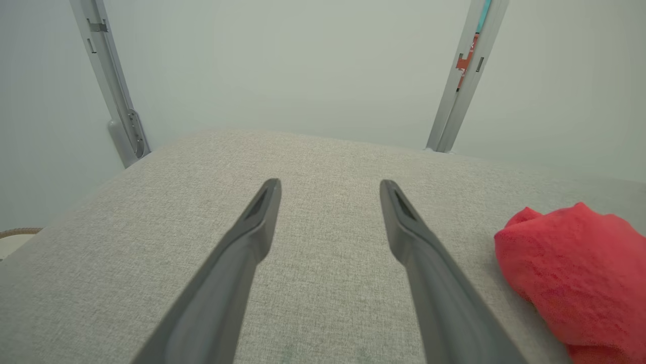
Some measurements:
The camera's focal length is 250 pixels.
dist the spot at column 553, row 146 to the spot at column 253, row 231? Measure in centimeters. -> around 91.4 centimeters
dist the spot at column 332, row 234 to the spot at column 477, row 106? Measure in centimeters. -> around 62.7 centimeters
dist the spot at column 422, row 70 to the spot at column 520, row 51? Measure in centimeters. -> around 22.7 centimeters
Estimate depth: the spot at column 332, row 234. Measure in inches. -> around 9.5 inches
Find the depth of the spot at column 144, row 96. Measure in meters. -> around 0.784 meters
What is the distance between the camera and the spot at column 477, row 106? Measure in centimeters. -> around 65.5 centimeters
